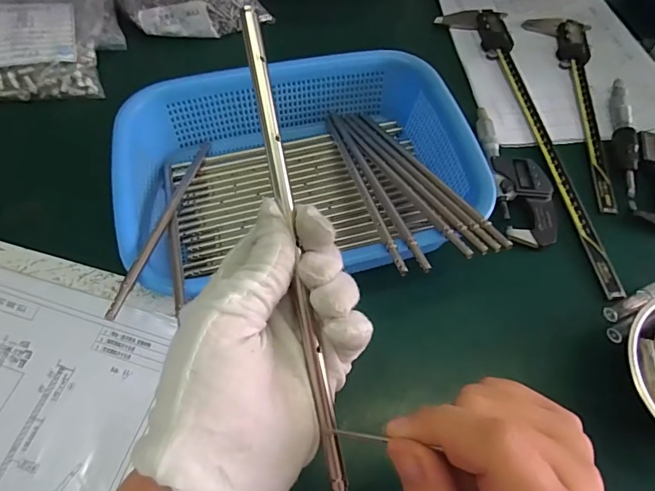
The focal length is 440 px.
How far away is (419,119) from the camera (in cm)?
42.8

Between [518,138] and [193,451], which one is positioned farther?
[518,138]

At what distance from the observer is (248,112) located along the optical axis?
1.421 feet

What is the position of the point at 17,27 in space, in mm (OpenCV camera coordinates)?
(-312, -219, 443)

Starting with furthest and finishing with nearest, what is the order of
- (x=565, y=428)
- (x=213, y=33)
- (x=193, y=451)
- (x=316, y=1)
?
1. (x=316, y=1)
2. (x=213, y=33)
3. (x=565, y=428)
4. (x=193, y=451)

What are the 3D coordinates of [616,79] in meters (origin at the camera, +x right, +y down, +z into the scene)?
(0.317, -0.182, 0.482)

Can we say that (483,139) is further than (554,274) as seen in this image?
Yes

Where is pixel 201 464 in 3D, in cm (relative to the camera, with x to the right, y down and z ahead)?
(-4.1, 7.1, 14.4)

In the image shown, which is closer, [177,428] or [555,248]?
[177,428]

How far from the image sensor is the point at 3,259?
0.376m

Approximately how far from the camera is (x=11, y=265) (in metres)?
0.375

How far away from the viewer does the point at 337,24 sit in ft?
1.980

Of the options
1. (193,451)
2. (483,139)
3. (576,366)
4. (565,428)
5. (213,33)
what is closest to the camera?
(193,451)

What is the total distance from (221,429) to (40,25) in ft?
1.607

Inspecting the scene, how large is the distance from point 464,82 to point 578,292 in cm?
26.1

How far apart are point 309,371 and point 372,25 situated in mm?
556

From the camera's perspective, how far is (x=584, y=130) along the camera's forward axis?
461mm

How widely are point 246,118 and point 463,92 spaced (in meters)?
0.242

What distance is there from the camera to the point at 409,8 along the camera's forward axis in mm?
592

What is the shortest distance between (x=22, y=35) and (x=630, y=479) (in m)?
0.665

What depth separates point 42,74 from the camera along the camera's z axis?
448 millimetres

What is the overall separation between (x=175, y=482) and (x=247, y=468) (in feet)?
0.079

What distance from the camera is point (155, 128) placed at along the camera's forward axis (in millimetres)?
391
